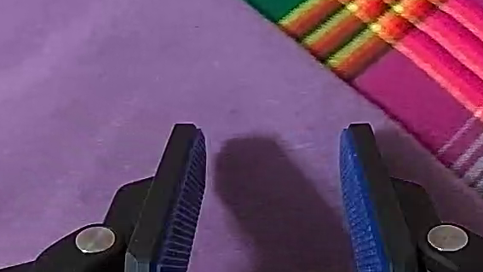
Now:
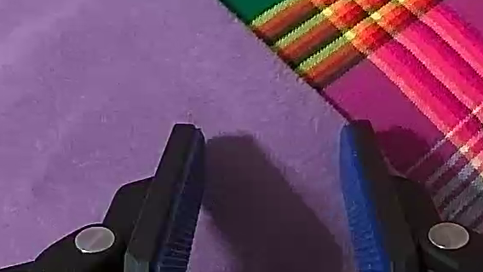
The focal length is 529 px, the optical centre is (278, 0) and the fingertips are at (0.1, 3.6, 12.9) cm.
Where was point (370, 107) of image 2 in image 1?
[398, 94]
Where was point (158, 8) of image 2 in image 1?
[186, 13]
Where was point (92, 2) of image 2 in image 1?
[118, 11]
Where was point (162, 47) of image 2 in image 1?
[194, 49]
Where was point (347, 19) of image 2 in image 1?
[371, 12]
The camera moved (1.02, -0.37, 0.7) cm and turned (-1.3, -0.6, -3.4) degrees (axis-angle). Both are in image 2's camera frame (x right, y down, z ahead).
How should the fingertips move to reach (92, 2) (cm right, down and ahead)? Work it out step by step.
Same point in image 1: (118, 11)
Lens distortion: too large to triangulate
Estimated depth ≈ 16.8 cm
Right of the camera ≈ -6.2 cm
Down from the camera ≈ 0.0 cm
Offset = (right, down, depth) - fingertips = (-6.2, 0.0, 16.8) - (0.1, 3.6, 12.9) = (-6.3, -3.6, 3.9) cm
Between the fingers? no
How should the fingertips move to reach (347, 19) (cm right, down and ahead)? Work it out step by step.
Same point in image 1: (371, 12)
Lens distortion: small
Corrected for the turn = (371, 12) rotated by (1.3, 0.6, 3.4) degrees = (376, 6)
Disparity in x = 376 - 347 = 29 px
Pixels from centre = 376 - 278 = 98 px
Depth = (focal length × move right - pixels from centre × move ahead) / disparity = (529 × 1.02 - 98 × 0.7) / 29 = (539.58 - 68.6) / 29 = 470.98 / 29 = 16.2 cm
Right of the camera = (x - centre x) × depth / focal length = (347 - 278) × 16.2 / 529 = 2.1 cm
Down from the camera = (y - centre y) × depth / focal length = (19 - 0) × 16.2 / 529 = 0.6 cm
Offset = (right, down, depth) - fingertips = (2.1, 0.6, 16.2) - (0.1, 3.6, 12.9) = (2.0, -3.0, 3.3) cm
Between the fingers? no
